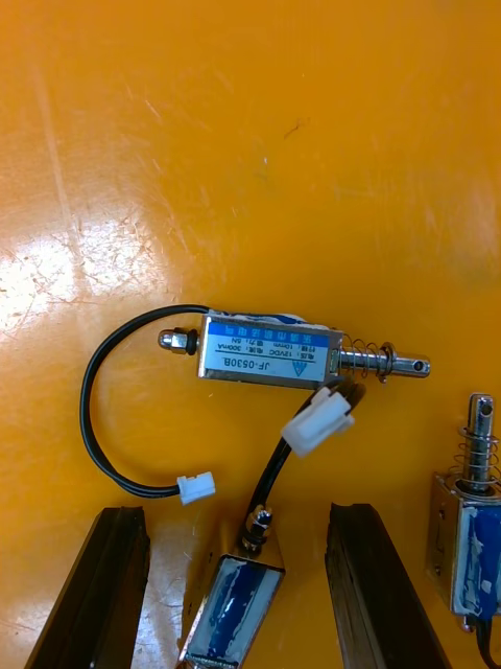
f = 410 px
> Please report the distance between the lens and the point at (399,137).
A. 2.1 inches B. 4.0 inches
B
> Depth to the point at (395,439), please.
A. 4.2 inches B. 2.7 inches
A
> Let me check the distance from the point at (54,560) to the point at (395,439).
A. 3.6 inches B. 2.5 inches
A
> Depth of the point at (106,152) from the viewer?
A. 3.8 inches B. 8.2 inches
A
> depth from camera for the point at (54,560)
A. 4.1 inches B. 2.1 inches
A
